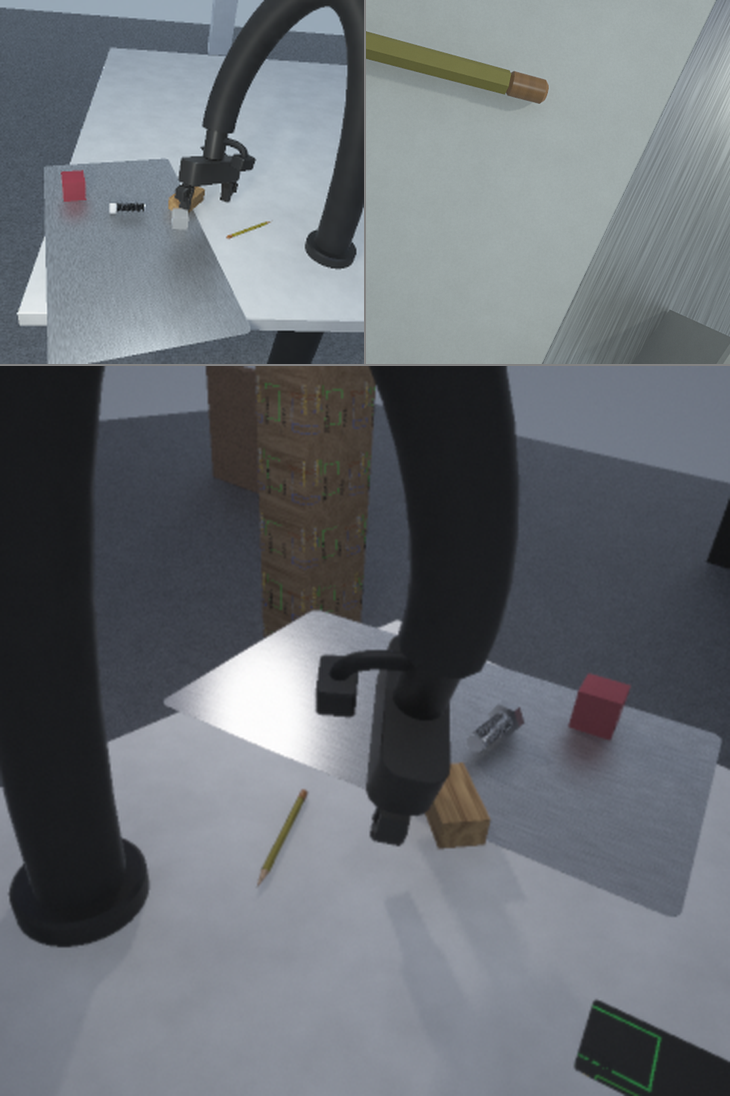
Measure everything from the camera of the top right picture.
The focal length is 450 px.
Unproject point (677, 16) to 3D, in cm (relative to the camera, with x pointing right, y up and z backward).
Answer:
(4.1, 5.2, -14.7)

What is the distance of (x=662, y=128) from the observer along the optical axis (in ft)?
0.474

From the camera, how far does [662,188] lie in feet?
0.473

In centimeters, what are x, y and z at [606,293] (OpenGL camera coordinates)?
(1.7, -3.4, -13.8)

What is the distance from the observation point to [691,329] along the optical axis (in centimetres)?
13.1

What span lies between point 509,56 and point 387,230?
5.9 centimetres

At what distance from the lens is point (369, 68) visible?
0.384 ft

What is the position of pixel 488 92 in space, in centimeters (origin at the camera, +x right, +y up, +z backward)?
(-1.7, 2.5, -12.7)

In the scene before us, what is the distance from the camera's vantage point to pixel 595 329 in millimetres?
137

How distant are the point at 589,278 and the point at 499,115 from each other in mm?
55

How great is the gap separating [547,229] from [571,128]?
0.100 feet

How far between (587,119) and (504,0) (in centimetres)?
4.2

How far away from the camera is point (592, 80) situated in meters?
0.137

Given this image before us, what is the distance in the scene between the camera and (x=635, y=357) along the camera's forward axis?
141mm

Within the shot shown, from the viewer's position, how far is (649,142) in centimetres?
14.3

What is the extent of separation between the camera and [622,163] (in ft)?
0.461
